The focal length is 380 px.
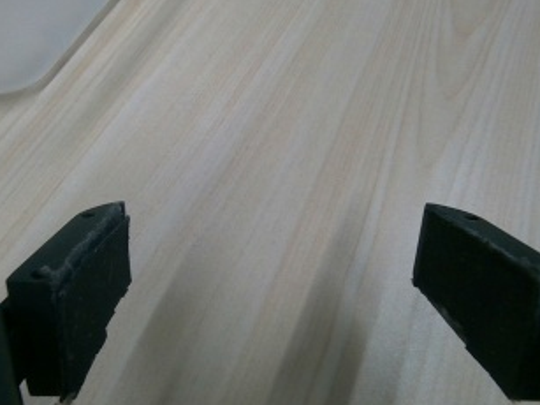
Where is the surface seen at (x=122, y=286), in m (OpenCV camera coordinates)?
(-0.035, 0.020, 0.088)

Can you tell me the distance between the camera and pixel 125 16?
0.572 ft

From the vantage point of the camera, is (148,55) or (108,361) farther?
(148,55)

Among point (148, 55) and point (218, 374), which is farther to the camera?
point (148, 55)

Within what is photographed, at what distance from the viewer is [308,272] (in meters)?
0.13

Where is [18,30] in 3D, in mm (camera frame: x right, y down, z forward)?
(-113, -77, 162)

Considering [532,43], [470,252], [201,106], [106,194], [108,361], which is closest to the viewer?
[470,252]

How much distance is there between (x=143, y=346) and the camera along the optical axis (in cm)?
11.4

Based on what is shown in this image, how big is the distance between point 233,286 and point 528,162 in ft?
0.42

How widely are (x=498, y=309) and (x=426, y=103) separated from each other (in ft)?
0.39

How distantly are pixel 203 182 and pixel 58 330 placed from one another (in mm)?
86

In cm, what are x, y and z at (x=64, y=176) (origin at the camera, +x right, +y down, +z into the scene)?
(-7.6, -0.9, 13.5)

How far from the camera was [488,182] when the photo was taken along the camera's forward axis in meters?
0.16

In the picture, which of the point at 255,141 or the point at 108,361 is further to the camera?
the point at 255,141

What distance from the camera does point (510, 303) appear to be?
7.2 cm

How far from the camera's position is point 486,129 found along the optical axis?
16.8 cm

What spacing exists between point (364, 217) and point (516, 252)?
0.07m

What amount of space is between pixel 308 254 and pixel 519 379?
0.07m

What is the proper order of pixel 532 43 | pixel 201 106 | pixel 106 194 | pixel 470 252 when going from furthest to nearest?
pixel 532 43
pixel 201 106
pixel 106 194
pixel 470 252

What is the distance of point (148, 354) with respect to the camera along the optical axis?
0.11 m

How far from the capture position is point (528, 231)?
5.83 inches

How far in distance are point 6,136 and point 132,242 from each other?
0.07 metres

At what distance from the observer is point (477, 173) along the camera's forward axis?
15.7 centimetres
